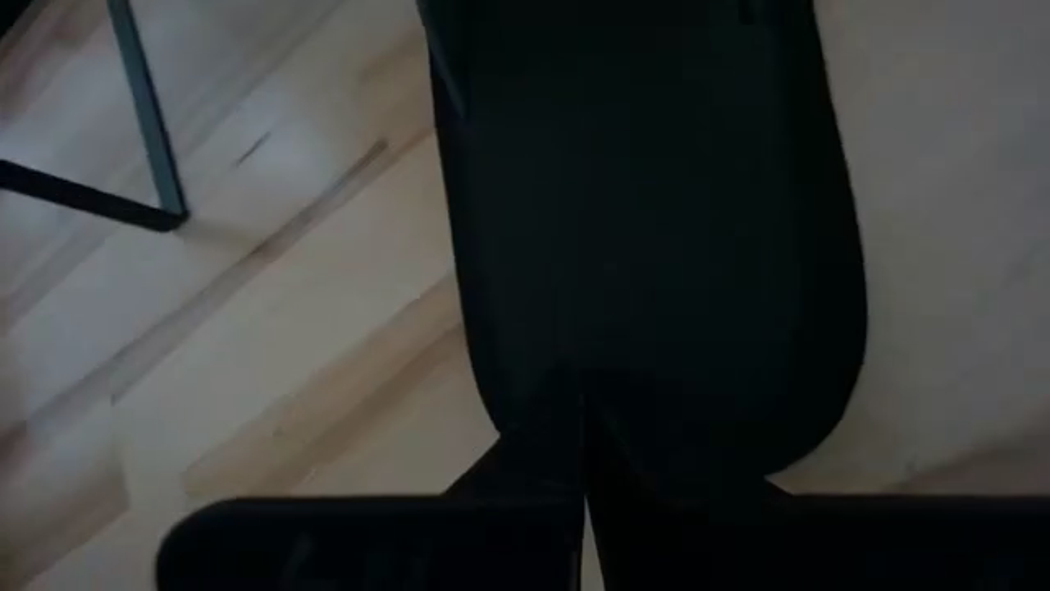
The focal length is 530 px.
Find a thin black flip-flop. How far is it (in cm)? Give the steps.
Location: (658, 240)
Opposite edges: (456, 262), (852, 206)
Apparent span = sqrt((852 - 456)^2 + (262 - 206)^2) = 400 px
Actual span ≈ 9.3 cm
Depth = focal length * actual span / apparent span = 530 * 9.3 / 400 = 12.3 cm
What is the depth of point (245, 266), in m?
0.186
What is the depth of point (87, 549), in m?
0.200
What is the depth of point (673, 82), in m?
0.125
